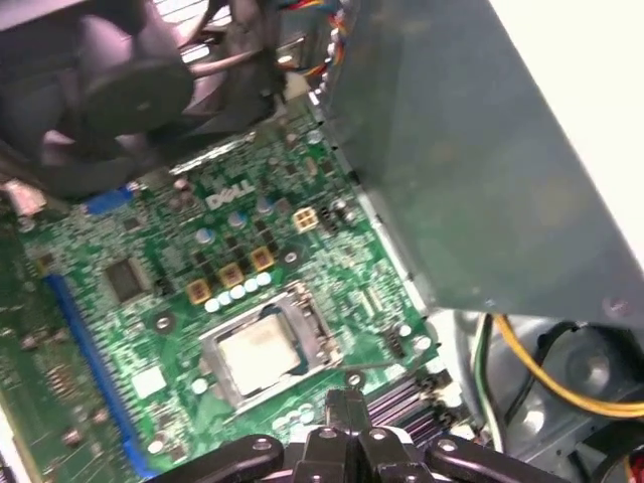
[request] How far away from the viewer does the grey power-supply box located at <483, 151> sit? Round it. Spell it out.
[reply] twelve centimetres
[request] What's nearer the camera in this picture, the green motherboard located at <132, 333> or point <355, 16>?
[reply] point <355, 16>
[request] I need to know which of point <280, 201> and the black fan located at <102, 82> is farther from the camera.
[reply] point <280, 201>
[request] What's the z-distance of point <58, 433> from the camera? Round it. Spell it out.
[reply] fifteen centimetres
[request] distance camera the cpu located at <259, 352>
Round it. Spell it out.
[reply] twenty-one centimetres
[request] Give me the direct distance from the cpu located at <259, 352> to the grey power-supply box located at <483, 151>. Round it. Spell it out.
[reply] fifteen centimetres
[request] What's the camera depth reading for point <536, 21>? Round it. Spell it out.
[reply] nine centimetres
[request] Work out how far the green motherboard located at <132, 333> is from the black fan located at <102, 82>. Round it. Spell it out.
[reply] fourteen centimetres
